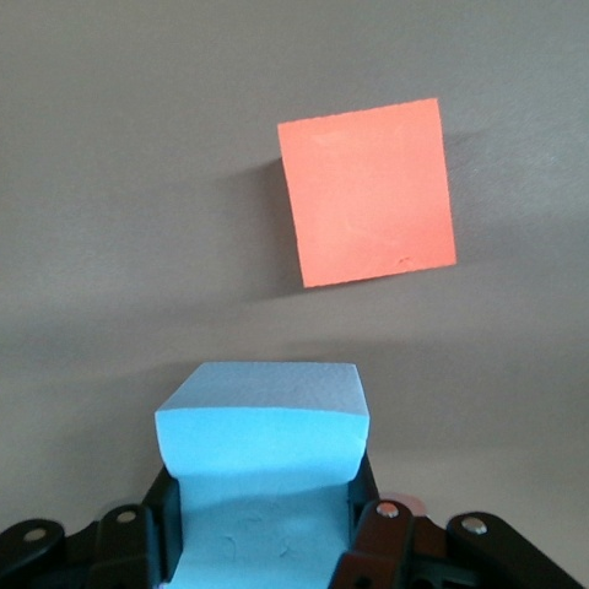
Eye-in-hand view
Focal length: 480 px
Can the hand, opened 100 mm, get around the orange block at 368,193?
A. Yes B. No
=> A.
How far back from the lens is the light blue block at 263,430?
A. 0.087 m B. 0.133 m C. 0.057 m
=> B.
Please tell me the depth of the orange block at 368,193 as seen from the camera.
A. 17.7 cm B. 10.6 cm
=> A.
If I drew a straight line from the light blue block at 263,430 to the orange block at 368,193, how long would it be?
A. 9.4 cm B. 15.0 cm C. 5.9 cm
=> A.
